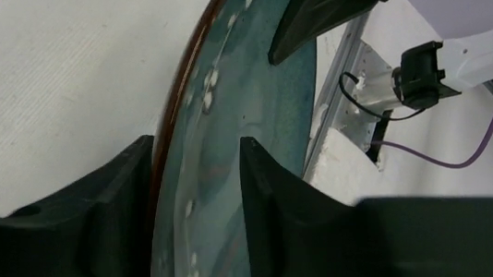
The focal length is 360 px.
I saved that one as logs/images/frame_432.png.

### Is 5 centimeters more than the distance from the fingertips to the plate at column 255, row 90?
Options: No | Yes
No

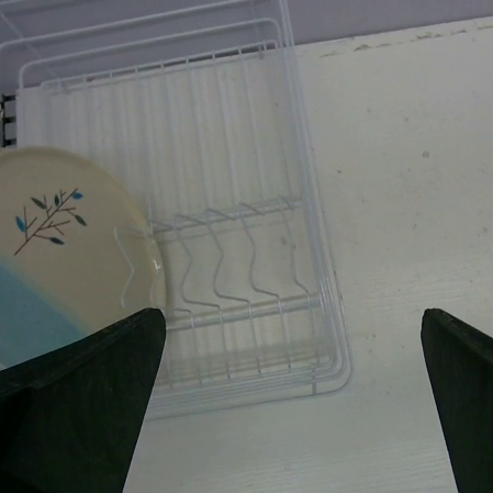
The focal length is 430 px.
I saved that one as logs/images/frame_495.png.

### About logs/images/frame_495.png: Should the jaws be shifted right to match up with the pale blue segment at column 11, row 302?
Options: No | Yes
No

